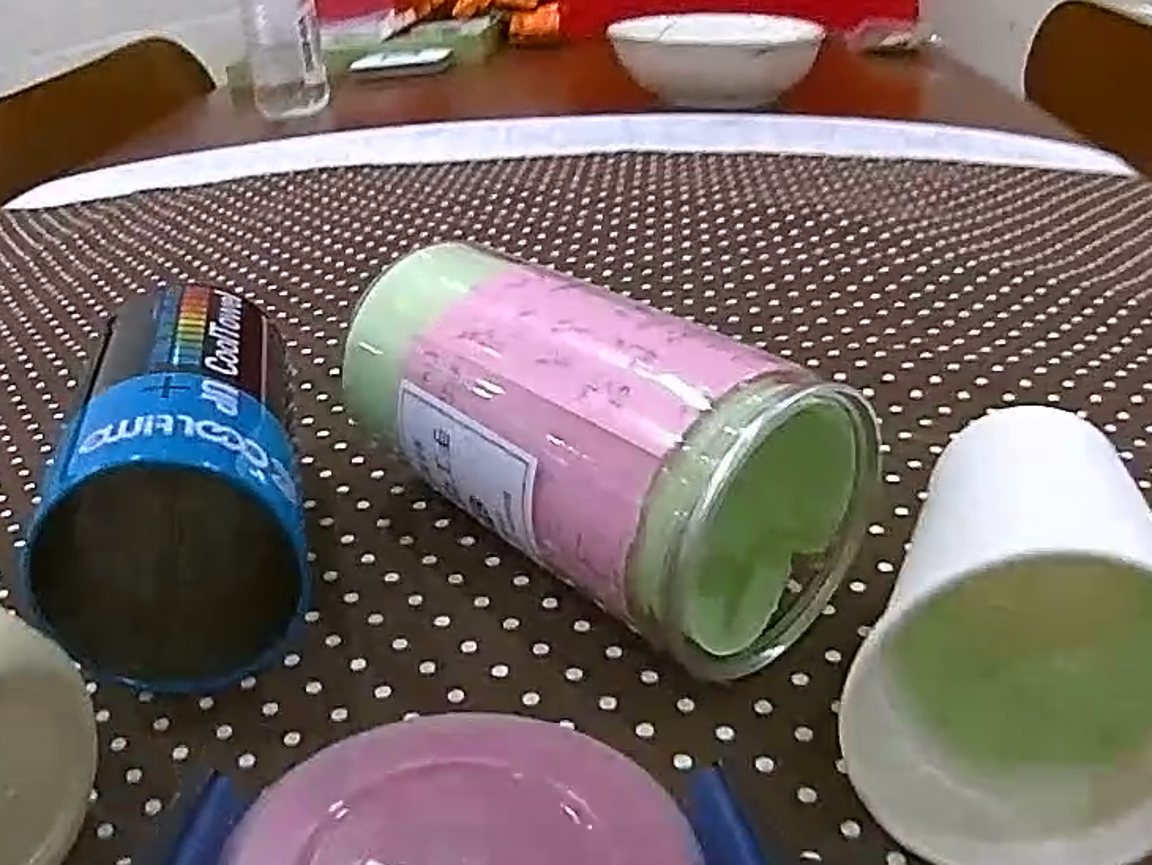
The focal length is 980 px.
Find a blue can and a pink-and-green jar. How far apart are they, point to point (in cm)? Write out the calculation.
Blue can: pixel (174, 509), depth ≈ 20.5 cm
Pink-and-green jar: pixel (603, 445), depth ≈ 19.2 cm
Offset across the image ≈ 9.1 cm
Depth offset = 20.5 - 19.2 = 1.3 cm
Distance = √(offset across the image² + depth offset²) = √(9.1² + 1.3²) = 9.2 cm
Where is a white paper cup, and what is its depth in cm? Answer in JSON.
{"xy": [1045, 670], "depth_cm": 17.2}
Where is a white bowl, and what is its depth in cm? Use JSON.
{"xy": [715, 52], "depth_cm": 61.1}
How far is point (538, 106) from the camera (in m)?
0.693
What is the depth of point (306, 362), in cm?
36.5
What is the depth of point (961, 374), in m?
0.304
